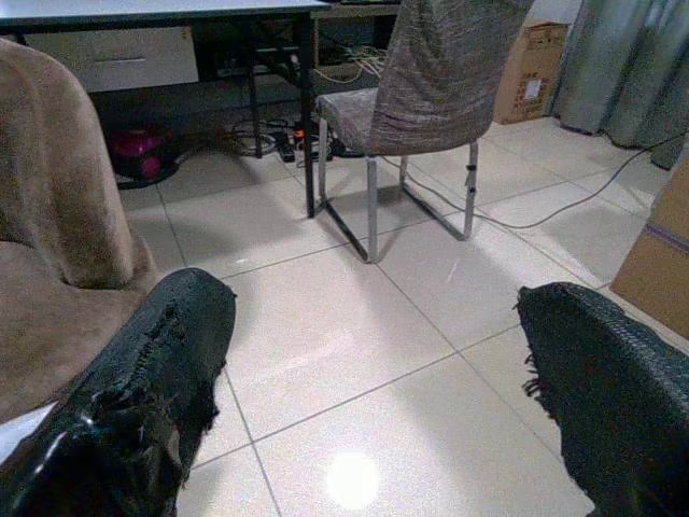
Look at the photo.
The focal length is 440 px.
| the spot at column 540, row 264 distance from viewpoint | 1.37 m |
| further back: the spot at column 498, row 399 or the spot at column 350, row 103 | the spot at column 350, row 103 |
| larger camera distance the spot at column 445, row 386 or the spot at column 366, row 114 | the spot at column 366, row 114 |
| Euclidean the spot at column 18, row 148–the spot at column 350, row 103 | 0.90 m |
